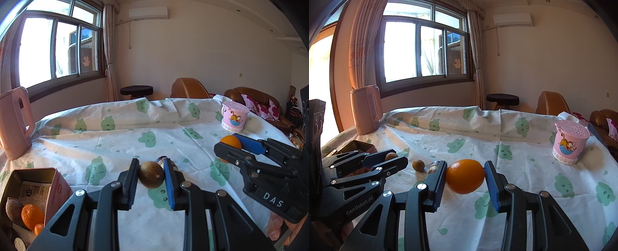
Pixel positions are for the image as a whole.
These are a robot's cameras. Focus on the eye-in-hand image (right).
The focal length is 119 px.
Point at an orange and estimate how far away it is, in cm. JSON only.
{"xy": [465, 177], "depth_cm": 9.9}
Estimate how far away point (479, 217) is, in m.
0.134
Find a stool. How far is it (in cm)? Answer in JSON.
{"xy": [503, 99], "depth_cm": 182.7}
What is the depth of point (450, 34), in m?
1.547
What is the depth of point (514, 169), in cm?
21.8
